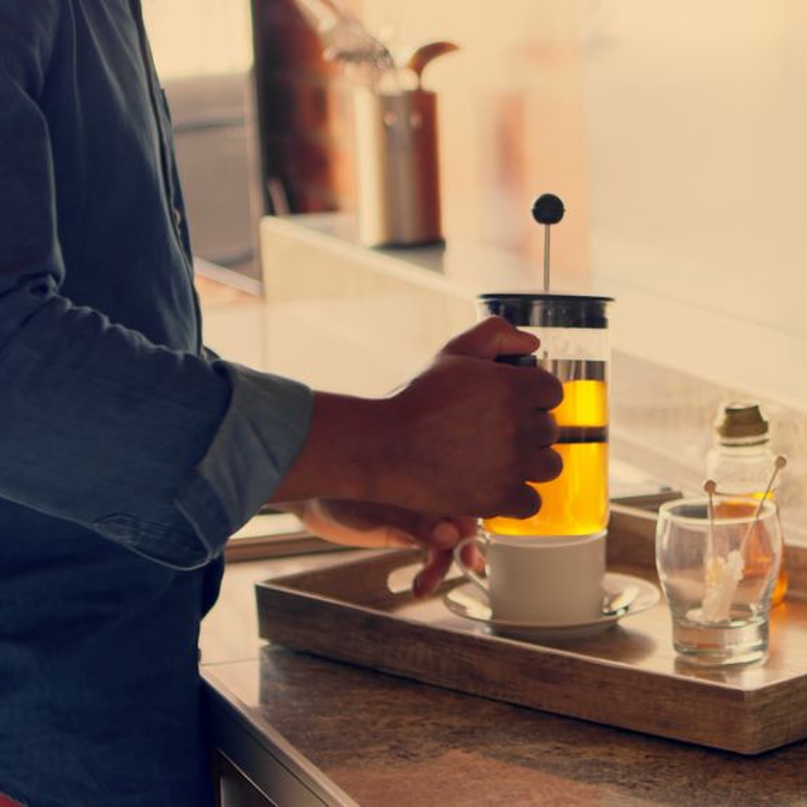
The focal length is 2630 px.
Looking at this photo, what's the depth of the metal canister, in m? Digits only.
3.06
Is the shirt cuff seen at (245,455) in front of the small glass bottle seen at (743,462), as seen from the camera? (yes/no)
Yes.
How far does the wooden serving tray seen at (647,659) sit from the metal canister seen at (397,167), in m? Digits only.
1.45
